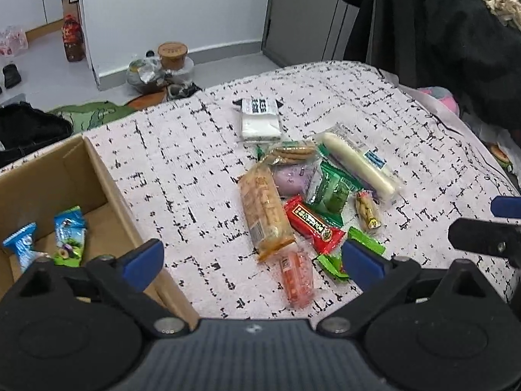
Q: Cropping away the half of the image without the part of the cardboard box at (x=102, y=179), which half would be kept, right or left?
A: Left
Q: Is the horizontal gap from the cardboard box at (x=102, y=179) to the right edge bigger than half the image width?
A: Yes
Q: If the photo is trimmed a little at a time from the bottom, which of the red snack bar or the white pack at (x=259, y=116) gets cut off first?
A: The red snack bar
